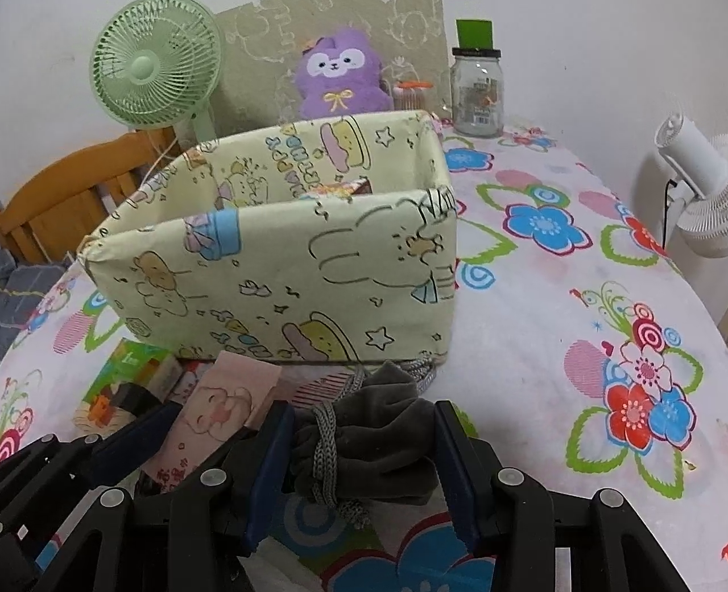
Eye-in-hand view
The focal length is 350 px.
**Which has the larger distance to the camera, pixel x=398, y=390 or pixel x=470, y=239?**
Pixel x=470, y=239

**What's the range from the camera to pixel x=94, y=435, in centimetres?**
10.8 centimetres

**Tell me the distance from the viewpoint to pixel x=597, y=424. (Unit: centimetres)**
14.0 centimetres

